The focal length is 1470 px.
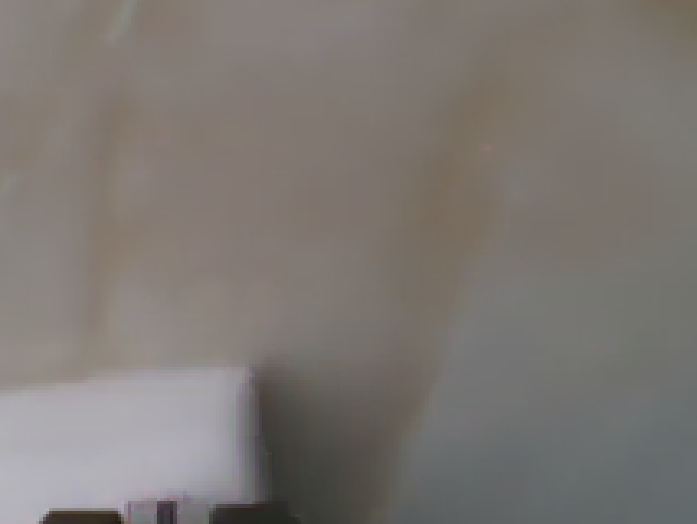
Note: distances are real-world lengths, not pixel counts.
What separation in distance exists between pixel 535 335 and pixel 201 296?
0.063 meters

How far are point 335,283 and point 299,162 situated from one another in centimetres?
2.5

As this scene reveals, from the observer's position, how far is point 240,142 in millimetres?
273

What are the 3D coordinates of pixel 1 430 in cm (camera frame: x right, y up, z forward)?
(-5.9, -2.9, 25.0)

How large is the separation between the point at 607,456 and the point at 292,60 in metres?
0.096

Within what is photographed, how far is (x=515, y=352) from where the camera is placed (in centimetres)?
28.5

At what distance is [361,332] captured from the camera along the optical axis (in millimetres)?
285

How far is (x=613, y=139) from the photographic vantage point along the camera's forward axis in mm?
271

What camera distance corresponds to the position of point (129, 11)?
26.6 cm

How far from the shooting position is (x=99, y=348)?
11.32 inches

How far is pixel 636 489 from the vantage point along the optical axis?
0.293m

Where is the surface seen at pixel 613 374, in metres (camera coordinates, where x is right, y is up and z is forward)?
(0.049, -0.021, 0.286)

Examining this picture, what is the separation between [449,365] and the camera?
0.286 meters

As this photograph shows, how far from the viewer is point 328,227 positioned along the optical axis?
278 millimetres

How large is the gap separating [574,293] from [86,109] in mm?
97

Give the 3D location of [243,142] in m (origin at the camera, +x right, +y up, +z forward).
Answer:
(-0.019, 0.022, 0.273)

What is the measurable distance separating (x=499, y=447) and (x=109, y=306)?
7.9cm

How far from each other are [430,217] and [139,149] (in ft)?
0.183
